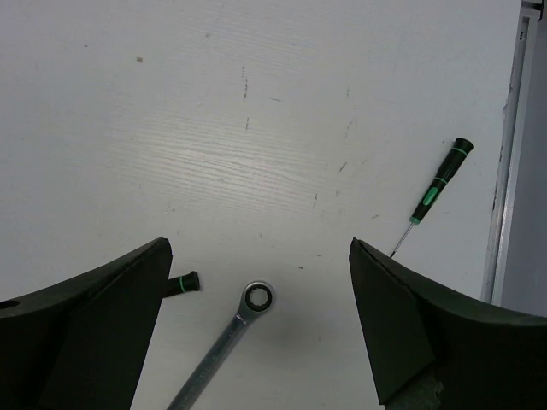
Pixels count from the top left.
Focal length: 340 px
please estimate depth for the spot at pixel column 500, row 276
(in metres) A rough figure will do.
0.36m.
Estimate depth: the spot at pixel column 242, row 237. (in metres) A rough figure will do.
0.34m.
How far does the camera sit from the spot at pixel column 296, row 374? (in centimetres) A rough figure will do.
33cm.
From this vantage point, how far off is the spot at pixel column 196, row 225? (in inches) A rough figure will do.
13in.
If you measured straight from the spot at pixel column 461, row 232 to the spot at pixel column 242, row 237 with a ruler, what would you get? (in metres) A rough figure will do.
0.23m.
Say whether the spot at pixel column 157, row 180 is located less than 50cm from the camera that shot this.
Yep.
